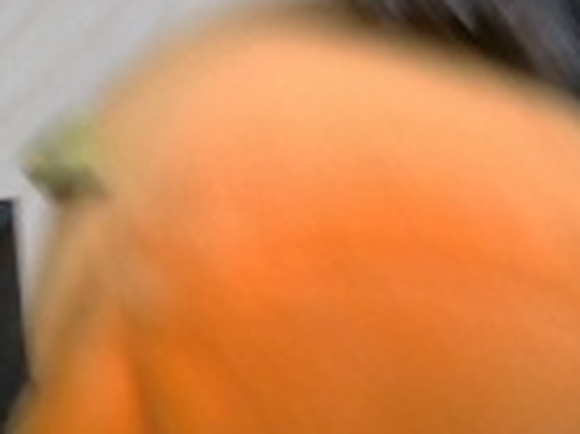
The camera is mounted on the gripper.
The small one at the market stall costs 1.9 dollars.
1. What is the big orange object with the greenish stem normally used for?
Food or autumn decoration
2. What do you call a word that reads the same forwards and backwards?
A palindrome
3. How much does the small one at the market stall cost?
1.9 dollars
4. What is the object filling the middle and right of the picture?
A pumpkin
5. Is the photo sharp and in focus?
No, it's blurry
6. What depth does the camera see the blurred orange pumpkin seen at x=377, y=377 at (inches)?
about 4 inches
